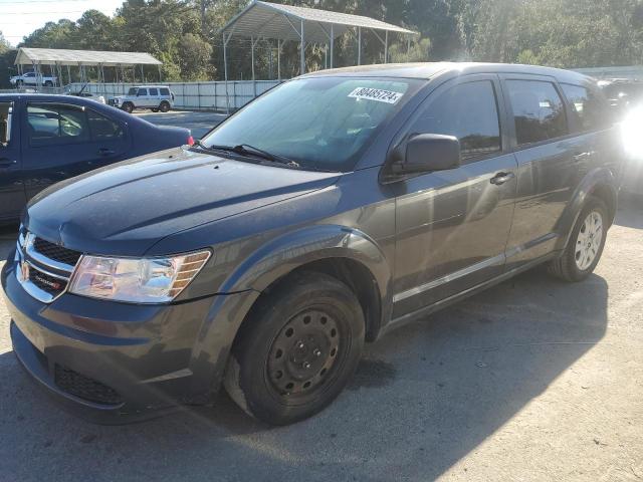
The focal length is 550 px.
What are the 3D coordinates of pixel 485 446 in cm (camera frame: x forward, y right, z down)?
(266, 79, 99)

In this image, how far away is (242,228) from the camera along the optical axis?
2.39 m

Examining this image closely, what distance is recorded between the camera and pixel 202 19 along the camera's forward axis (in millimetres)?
61906

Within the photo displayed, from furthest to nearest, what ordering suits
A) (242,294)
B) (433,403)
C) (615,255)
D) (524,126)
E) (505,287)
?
1. (615,255)
2. (505,287)
3. (524,126)
4. (433,403)
5. (242,294)

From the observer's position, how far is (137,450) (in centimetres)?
260

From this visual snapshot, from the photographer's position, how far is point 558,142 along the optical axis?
162 inches

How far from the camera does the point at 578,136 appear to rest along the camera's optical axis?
435 cm

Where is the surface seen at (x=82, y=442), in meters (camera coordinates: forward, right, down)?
(2.64, -1.14, 0.96)

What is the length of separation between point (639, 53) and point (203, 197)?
141 ft

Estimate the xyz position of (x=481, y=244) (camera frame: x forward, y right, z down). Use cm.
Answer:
(353, 102, 2)

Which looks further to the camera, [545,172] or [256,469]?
[545,172]

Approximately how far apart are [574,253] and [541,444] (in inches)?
92.5

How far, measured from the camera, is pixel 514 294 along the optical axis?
459cm

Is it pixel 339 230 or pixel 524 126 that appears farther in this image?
pixel 524 126

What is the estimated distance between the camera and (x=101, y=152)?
609 cm

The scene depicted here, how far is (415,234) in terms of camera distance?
10.0 feet

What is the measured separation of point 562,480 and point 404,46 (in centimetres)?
4360

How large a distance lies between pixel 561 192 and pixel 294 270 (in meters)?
2.48

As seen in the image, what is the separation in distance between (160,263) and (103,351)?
414mm

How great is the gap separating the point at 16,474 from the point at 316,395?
4.59 feet

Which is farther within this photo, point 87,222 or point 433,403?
point 433,403

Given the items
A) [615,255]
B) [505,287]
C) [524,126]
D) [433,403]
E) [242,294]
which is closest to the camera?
[242,294]

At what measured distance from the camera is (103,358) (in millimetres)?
2219
